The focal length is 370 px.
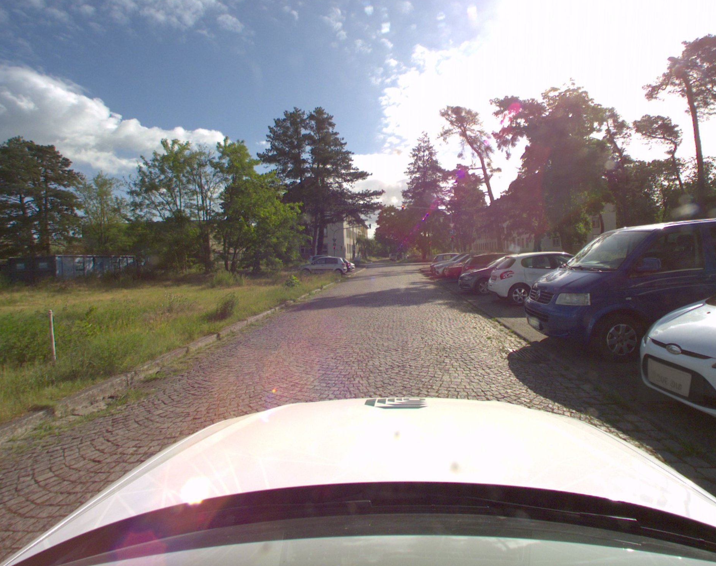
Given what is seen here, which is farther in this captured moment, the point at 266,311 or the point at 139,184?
the point at 139,184

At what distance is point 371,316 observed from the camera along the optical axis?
907 cm

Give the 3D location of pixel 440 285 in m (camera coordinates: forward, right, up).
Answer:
(17.93, 4.12, -0.12)

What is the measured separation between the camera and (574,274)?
5.39m

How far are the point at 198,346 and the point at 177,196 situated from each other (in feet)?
87.6

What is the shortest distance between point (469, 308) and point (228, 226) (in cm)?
2281

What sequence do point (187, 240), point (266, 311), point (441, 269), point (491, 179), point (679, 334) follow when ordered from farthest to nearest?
point (491, 179) > point (187, 240) > point (441, 269) > point (266, 311) > point (679, 334)

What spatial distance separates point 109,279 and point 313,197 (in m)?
27.1

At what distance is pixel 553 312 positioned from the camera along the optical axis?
5.30 meters

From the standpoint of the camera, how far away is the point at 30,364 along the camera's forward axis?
18.2 ft

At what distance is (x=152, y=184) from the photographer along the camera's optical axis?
25120 mm

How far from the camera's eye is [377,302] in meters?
11.9

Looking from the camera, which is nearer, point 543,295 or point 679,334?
point 679,334

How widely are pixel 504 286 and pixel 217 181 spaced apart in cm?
2186

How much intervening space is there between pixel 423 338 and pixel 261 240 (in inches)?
859

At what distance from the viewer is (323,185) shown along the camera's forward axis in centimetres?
4413

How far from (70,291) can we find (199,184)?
12602 mm

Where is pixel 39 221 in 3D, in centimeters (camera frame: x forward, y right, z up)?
(5149, -4081, 809)

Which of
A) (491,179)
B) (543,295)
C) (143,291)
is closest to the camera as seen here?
(543,295)

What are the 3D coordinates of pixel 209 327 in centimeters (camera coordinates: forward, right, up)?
(801, -299, -88)

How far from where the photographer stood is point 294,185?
45.7 metres

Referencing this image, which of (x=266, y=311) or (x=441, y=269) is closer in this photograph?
(x=266, y=311)

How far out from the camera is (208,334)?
794 cm
